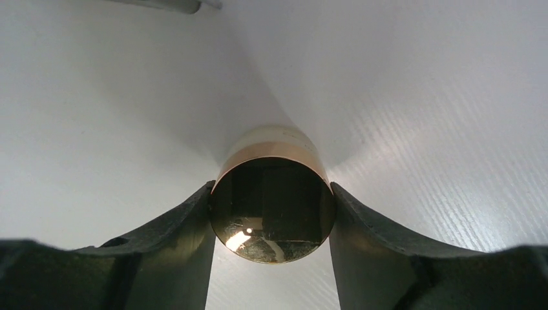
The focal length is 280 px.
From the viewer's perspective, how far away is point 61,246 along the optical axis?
189mm

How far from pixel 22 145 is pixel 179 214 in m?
0.133

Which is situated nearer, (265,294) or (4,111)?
(4,111)

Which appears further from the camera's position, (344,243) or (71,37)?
(71,37)

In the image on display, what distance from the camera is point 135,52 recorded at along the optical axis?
0.140 meters

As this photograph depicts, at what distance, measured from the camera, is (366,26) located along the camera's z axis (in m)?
0.132

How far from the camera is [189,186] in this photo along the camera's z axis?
0.169 meters

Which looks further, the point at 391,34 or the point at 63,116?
the point at 63,116

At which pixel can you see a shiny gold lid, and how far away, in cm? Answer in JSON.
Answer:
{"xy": [271, 210], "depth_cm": 11.9}

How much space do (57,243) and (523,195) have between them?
0.299 meters

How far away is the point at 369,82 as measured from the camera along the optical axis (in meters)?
0.142

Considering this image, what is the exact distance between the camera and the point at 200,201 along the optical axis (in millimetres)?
114

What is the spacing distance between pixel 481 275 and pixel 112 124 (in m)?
0.170

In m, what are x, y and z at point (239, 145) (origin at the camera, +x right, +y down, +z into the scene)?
(-0.021, -0.005, 0.156)

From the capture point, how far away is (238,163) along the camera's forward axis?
0.118 meters

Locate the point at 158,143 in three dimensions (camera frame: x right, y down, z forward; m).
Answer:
(-0.067, -0.007, 0.158)

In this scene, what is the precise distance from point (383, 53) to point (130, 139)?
0.144 m

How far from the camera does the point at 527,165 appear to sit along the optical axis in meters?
0.156
